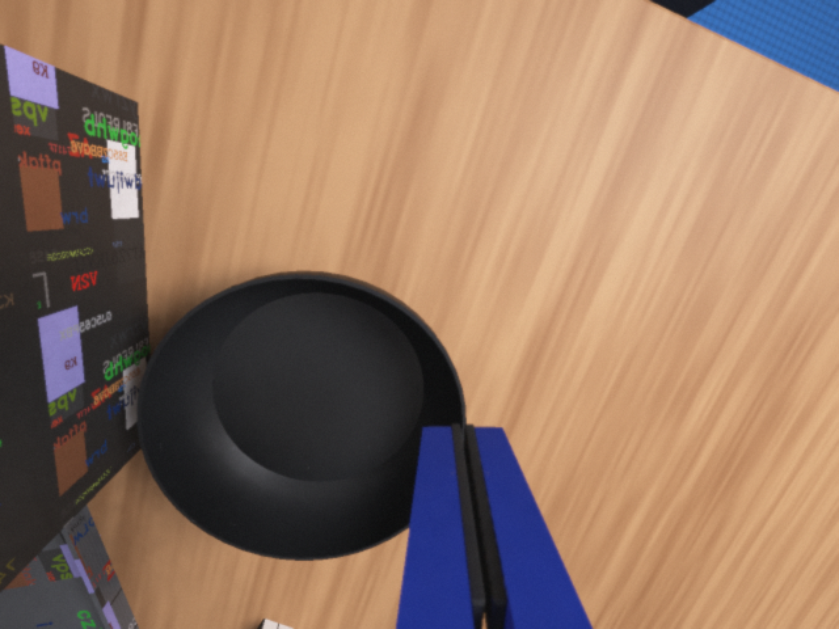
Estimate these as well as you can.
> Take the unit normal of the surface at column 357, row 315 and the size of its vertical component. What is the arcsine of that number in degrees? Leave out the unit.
90
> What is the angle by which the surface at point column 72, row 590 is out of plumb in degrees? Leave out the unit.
90
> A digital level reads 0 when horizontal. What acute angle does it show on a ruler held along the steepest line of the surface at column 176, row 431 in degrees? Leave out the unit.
72
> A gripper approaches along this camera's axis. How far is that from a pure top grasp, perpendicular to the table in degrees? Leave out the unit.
16
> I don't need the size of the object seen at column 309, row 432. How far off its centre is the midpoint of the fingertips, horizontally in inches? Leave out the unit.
2
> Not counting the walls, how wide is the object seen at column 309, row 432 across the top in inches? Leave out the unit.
4
